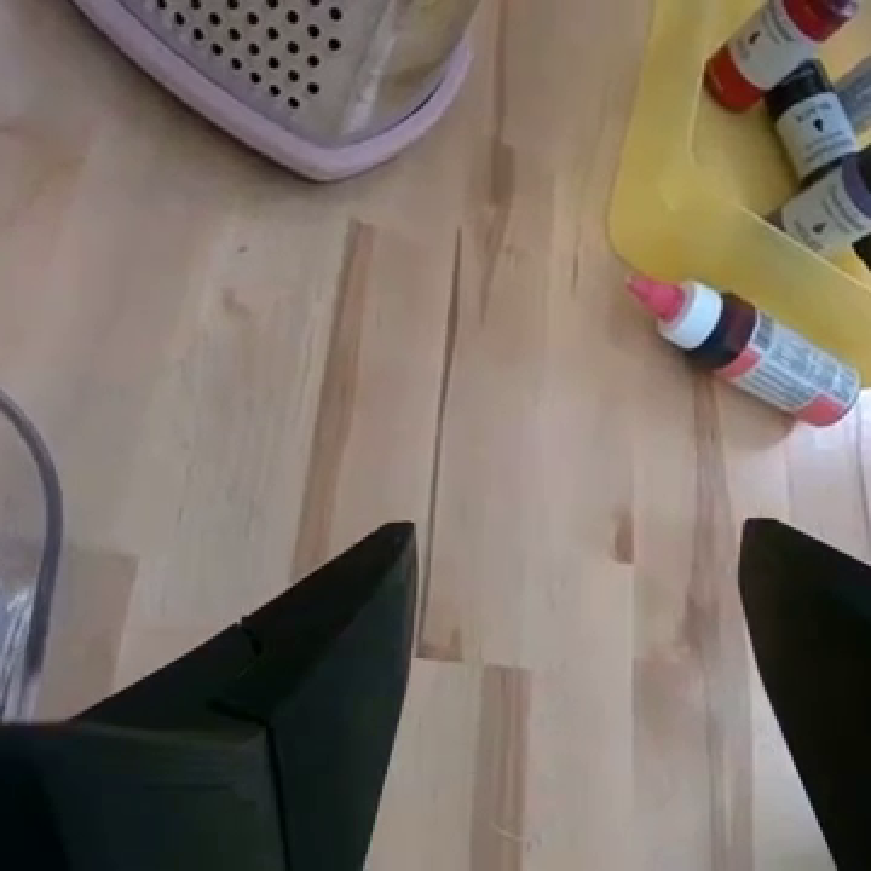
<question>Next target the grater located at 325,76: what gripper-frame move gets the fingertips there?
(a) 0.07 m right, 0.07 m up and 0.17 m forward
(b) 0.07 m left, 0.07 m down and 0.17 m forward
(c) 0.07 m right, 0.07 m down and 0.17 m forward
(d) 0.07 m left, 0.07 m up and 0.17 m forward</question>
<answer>(d)</answer>
